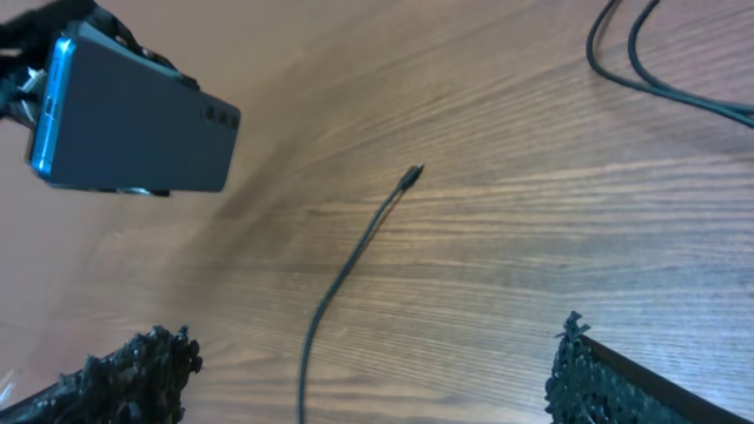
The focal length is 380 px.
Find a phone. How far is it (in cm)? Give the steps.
Pixel: (134, 134)
Endpoints: (122, 190), (151, 63)
Size in pixels = sqrt((151 - 122)**2 + (190 - 63)**2) = 130 px
Real size ~ 7.9 cm
Depth = focal length * real size / size in pixels = 380 * 7.9 / 130 = 23.1 cm
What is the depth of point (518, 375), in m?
0.226
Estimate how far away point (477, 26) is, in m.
0.430
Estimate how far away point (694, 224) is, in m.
0.212
